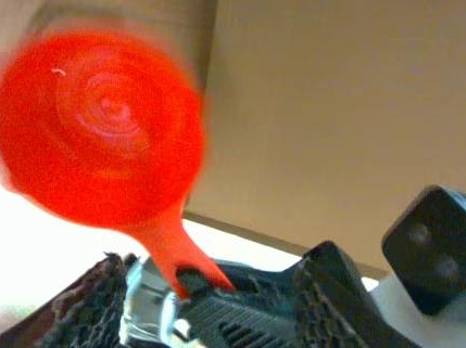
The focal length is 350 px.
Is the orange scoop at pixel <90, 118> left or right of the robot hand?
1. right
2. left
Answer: 2.
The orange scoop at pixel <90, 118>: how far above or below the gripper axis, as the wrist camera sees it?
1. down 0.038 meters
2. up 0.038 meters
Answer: 2.
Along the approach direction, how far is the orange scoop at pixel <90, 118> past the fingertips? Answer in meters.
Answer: 0.019 meters
